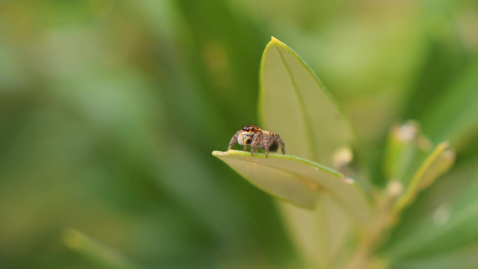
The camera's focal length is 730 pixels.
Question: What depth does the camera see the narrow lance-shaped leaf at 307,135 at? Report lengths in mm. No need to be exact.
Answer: 88 millimetres

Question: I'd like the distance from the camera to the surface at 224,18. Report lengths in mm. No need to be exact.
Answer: 104 millimetres

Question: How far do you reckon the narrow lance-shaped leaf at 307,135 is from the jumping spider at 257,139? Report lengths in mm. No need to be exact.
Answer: 6 millimetres

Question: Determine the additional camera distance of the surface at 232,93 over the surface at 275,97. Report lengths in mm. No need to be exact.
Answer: 26 millimetres

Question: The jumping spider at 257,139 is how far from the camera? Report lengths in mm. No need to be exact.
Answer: 88 millimetres

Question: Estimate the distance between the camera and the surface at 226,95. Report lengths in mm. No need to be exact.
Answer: 110 millimetres

